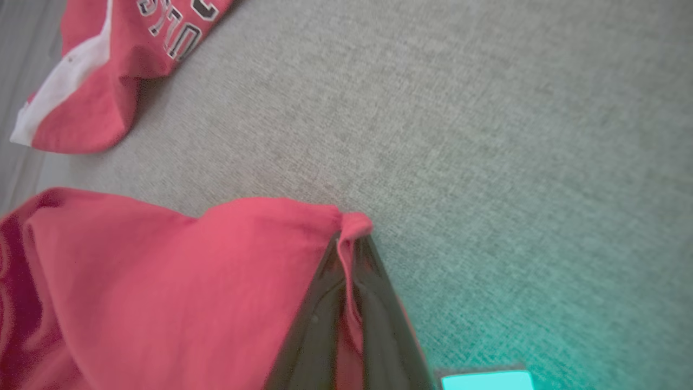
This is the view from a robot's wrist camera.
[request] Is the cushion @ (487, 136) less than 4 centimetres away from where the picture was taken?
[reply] No.
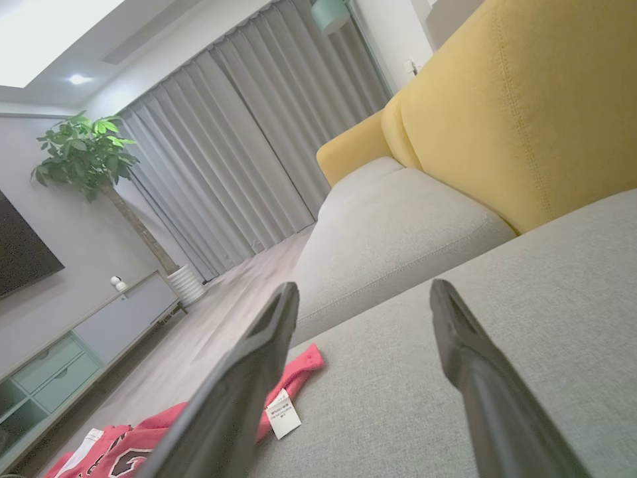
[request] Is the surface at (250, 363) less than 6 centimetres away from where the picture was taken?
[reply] No.
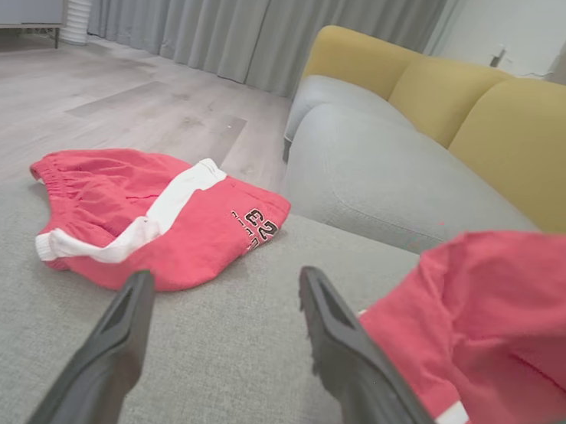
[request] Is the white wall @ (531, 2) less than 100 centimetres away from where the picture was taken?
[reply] No.
